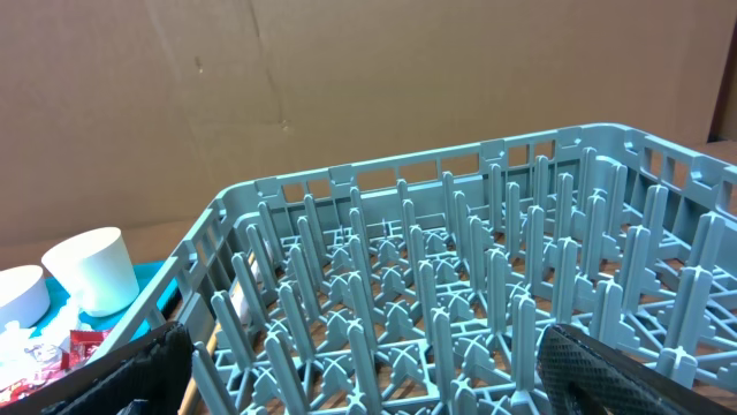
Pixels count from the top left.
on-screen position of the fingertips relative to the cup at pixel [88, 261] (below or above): below
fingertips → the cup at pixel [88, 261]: 40.9 cm
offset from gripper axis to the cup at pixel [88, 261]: 29.0 cm to the left, then 14.0 cm down
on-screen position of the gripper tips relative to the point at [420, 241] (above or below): below
